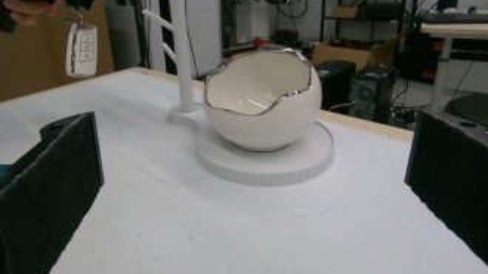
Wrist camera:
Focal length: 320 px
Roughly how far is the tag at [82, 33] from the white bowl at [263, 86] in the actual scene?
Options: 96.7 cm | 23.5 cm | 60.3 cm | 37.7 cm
23.5 cm
